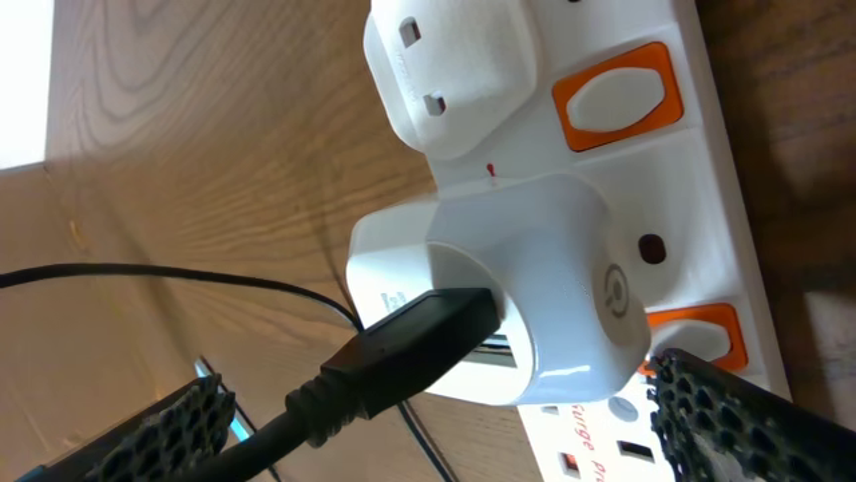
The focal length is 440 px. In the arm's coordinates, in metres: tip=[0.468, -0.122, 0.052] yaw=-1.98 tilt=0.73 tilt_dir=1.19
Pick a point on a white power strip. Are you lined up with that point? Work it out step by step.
White power strip: at (649, 153)
Spot straight below the gripper: (440, 384)
Gap right in the picture ≈ 0.023 m
Gap up in the picture ≈ 0.050 m
Picture right, in the arm's axes = (cos(yaw), sin(yaw)) = (cos(-1.98), sin(-1.98)) = (-0.398, -0.917)
Picture up, in the arm's axes = (-sin(yaw), cos(yaw)) = (0.917, -0.398)
Move = gap right × picture right + gap up × picture up = 0.023 × (-0.398, -0.917) + 0.050 × (0.917, -0.398) = (0.037, -0.041) m
Target = tip + move = (0.468, -0.122) + (0.037, -0.041) = (0.505, -0.163) m
Distance to move = √(0.037² + (-0.041)²) = 0.055 m
Lined up (within 0.02 m)? 0.055 ≥ 0.02, so no
